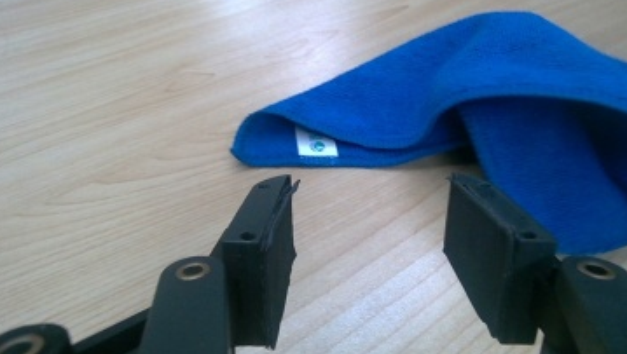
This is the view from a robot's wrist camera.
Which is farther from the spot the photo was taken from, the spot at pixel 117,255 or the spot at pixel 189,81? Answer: the spot at pixel 189,81
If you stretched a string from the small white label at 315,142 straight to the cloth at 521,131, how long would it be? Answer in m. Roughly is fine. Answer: 0.10 m
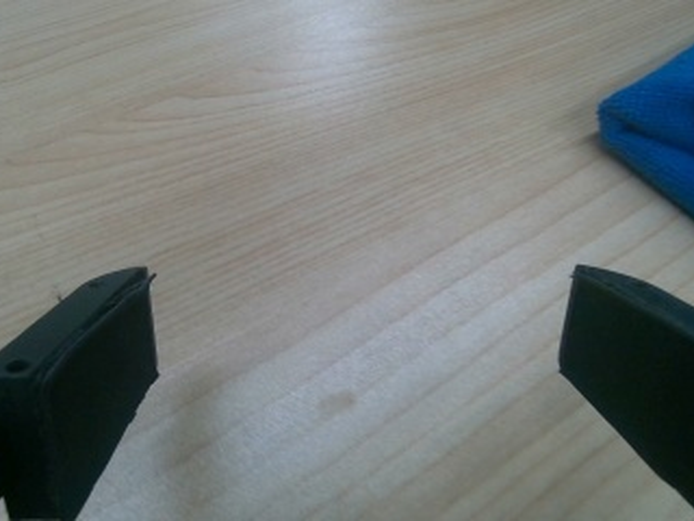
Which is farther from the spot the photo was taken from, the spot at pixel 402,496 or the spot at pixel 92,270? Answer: the spot at pixel 92,270
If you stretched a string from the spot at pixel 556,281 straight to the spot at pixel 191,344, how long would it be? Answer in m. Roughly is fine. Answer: 0.11 m
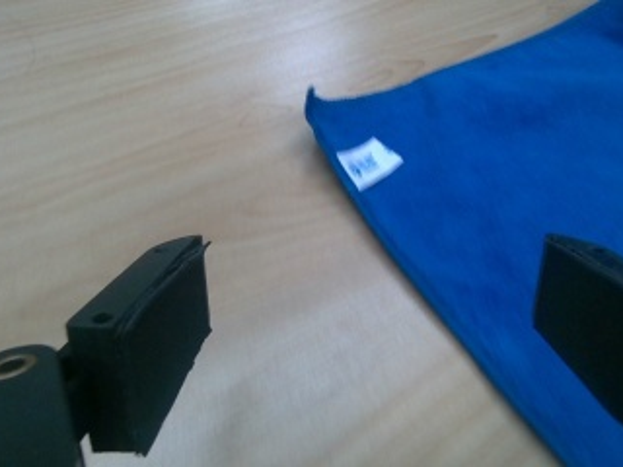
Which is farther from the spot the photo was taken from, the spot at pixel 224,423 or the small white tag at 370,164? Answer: the small white tag at 370,164
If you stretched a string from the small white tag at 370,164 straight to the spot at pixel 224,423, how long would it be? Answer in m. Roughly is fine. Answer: 0.13 m
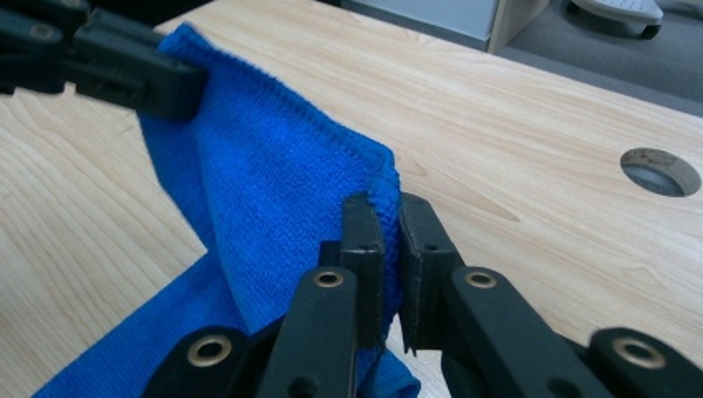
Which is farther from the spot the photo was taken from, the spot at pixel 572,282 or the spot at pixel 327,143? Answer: the spot at pixel 572,282
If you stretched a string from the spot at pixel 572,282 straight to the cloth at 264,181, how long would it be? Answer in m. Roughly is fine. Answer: 0.19 m
